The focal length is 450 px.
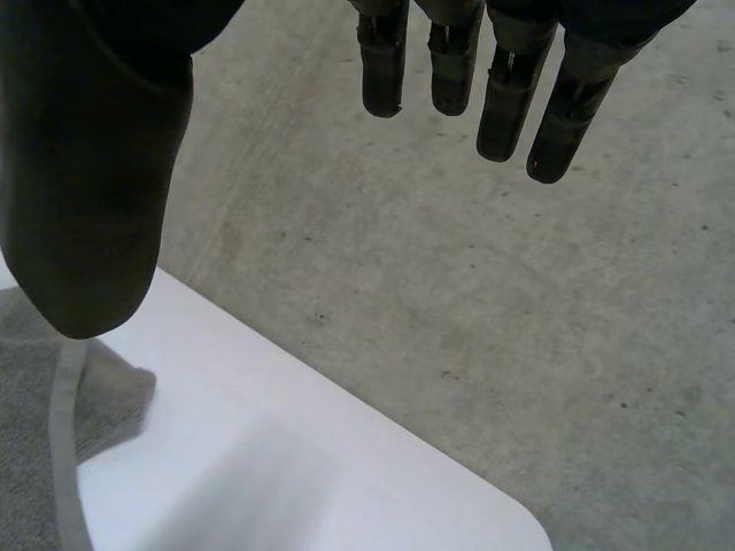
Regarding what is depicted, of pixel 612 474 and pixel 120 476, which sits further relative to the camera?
pixel 612 474

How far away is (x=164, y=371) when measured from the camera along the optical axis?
21.15 inches

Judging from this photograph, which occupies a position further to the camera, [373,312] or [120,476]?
[373,312]

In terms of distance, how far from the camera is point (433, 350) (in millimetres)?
666

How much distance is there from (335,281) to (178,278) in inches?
10.01

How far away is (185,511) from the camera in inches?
16.19

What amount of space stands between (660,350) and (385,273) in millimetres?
391

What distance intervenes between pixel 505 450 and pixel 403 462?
0.541 ft

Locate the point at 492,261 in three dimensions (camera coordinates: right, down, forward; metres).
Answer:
(0.179, -0.015, 0.632)

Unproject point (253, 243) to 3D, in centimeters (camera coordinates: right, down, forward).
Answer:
(-16.7, -4.2, 68.5)

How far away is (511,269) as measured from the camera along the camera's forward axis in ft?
2.06

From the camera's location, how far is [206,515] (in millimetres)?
417

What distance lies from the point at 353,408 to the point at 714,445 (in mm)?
505

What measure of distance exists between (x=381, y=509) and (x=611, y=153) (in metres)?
0.53

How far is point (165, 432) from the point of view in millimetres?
471

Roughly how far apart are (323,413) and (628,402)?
0.43 m

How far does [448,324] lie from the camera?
65.6cm

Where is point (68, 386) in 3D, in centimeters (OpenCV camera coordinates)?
(-29.1, 11.3, 44.1)

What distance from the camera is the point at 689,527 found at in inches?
25.43

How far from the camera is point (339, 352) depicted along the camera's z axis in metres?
0.69

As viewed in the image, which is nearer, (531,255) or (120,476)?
(120,476)
